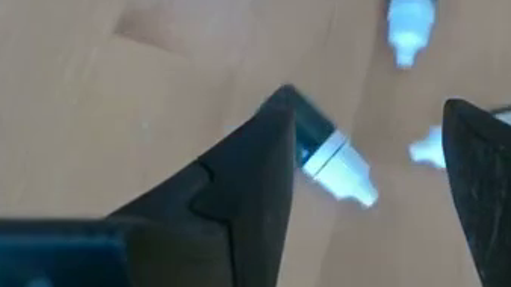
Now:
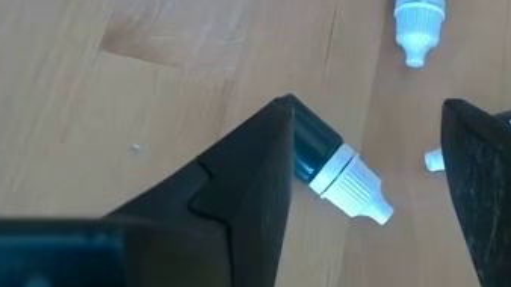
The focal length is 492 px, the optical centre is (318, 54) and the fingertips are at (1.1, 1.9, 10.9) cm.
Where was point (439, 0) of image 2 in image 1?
[430, 4]
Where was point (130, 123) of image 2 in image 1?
[139, 107]
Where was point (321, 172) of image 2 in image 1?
[314, 156]
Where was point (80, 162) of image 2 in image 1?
[91, 141]
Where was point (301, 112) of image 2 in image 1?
[299, 102]
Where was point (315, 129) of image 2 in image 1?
[309, 116]
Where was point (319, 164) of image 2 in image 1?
[312, 148]
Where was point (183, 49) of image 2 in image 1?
[191, 38]
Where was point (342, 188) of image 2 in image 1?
[333, 170]
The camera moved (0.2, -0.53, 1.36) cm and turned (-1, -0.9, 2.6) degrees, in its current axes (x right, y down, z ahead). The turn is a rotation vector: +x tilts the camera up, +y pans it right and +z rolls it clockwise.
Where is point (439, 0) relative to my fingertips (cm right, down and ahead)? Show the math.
Same point in image 1: (430, 4)
Lens distortion: small
With the camera's turn undone = (430, 4) rotated by (1, 0.9, -2.6) degrees = (436, -10)
Parallax in y = -10 − 0 = -10 px
Pixels from centre = -10 − 54 = -64 px
Depth = (focal length × move down − pixels from centre × move ahead) ÷ parallax = (492 × (-0.53) − (-64) × 1.36) ÷ (-10) = (-260.76 − (-87.04)) ÷ (-10) = -173.72 ÷ (-10) = 17.4 cm
Right of the camera = (x − centre x) × depth ÷ focal length = (439 − 318) × 17.4 ÷ 492 = 4.3 cm
Down from the camera = (y − centre y) × depth ÷ focal length = (0 − 54) × 17.4 ÷ 492 = -1.9 cm
From the fingertips = (right, down, depth) − fingertips = (4.3, -1.9, 17.4) − (1.1, 1.9, 10.9) = (3.2, -3.8, 6.5) cm
Between the fingers? no
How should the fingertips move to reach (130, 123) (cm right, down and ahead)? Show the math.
Same point in image 1: (139, 107)
Lens distortion: small
With the camera's turn undone = (139, 107) rotated by (1, 0.9, -2.6) degrees = (150, 106)
Parallax in x = 150 − 130 = 20 px
Pixels from centre = 150 − 318 = -168 px
Depth = (focal length × move right − pixels from centre × move ahead) ÷ parallax = (492 × 0.2 − (-168) × 1.36) ÷ 20 = (98.4 − (-228.48)) ÷ 20 = 326.88 ÷ 20 = 16.3 cm
Right of the camera = (x − centre x) × depth ÷ focal length = (130 − 318) × 16.3 ÷ 492 = -6.2 cm
Down from the camera = (y − centre y) × depth ÷ focal length = (123 − 54) × 16.3 ÷ 492 = 2.3 cm
From the fingertips = (right, down, depth) − fingertips = (-6.2, 2.3, 16.3) − (1.1, 1.9, 10.9) = (-7.3, 0.4, 5.4) cm
Between the fingers? no
